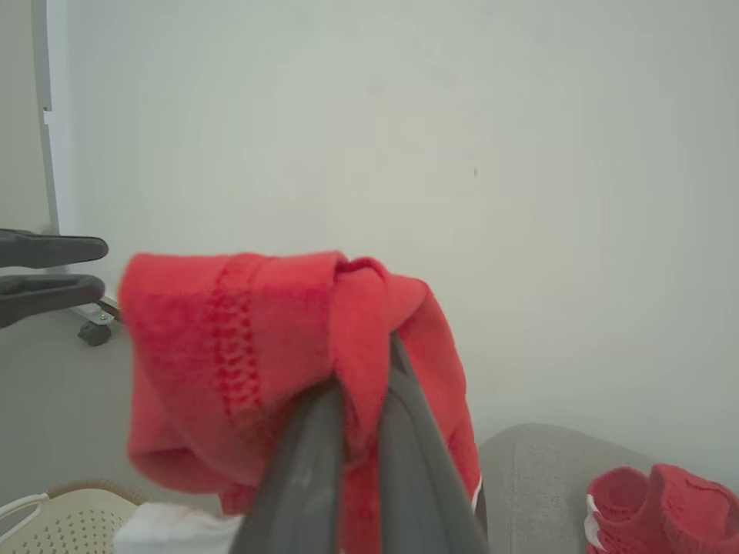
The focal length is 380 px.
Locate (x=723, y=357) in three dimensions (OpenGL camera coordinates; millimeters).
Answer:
(496, -111, -485)

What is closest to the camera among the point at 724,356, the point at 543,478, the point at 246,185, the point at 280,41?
the point at 543,478

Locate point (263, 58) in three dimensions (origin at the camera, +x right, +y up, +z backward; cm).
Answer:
(-18.3, 37.9, -67.0)

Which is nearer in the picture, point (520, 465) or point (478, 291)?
point (520, 465)

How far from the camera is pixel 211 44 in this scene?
70.5 cm

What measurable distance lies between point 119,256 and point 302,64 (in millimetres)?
697

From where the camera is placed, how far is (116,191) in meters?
0.91

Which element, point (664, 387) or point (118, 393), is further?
point (118, 393)

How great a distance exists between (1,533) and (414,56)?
31.68 inches

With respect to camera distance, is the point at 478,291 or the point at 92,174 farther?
the point at 92,174

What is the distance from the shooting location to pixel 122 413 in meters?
0.74

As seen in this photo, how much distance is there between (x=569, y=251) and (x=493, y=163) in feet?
0.56

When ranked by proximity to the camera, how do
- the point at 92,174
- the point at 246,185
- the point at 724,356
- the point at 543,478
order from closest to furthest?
the point at 543,478 → the point at 724,356 → the point at 246,185 → the point at 92,174

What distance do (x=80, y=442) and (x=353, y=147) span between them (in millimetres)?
732

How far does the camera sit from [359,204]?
662 mm

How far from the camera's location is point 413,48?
22.05 inches

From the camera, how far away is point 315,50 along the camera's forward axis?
24.61 inches

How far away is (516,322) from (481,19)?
0.44 meters

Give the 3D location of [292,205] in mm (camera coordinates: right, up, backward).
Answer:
(-145, 134, -720)

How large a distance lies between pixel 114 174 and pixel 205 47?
0.40 metres

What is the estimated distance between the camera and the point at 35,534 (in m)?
0.41

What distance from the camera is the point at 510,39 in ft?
1.65

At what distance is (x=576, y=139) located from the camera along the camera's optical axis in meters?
0.50
